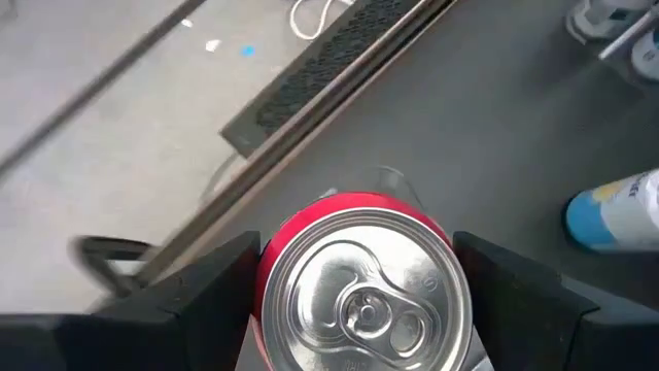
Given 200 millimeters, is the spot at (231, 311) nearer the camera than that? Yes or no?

Yes

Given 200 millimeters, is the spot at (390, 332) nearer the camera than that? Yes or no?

Yes

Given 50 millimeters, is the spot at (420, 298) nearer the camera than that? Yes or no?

No

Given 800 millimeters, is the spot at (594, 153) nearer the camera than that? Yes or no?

Yes

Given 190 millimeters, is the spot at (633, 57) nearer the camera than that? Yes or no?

No

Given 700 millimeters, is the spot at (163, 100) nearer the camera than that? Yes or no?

No

